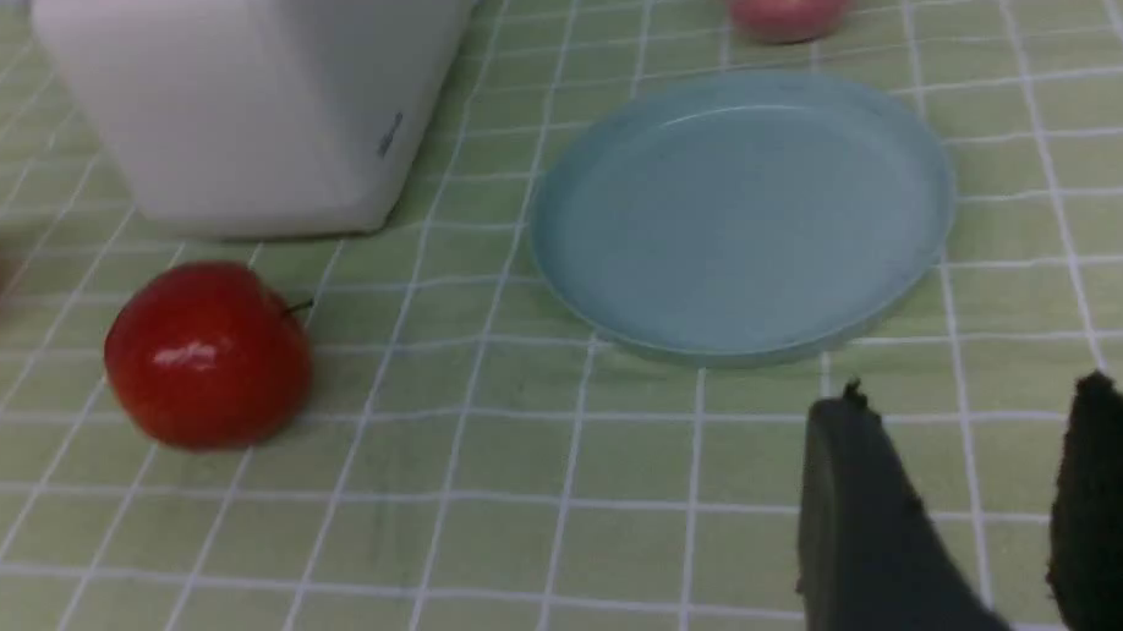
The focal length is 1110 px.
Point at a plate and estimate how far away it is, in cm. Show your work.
Location: (746, 204)
Edges: (531, 218), (952, 218)
Size in the image = 952 - 531 = 421 px
Actual size ≈ 18.7 cm
Distance from the camera = focal length × actual size / size in the image = 1110 × 18.7 / 421 = 49.3 cm
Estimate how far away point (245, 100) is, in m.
0.494
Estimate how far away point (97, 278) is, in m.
0.606
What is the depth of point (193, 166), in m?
0.531
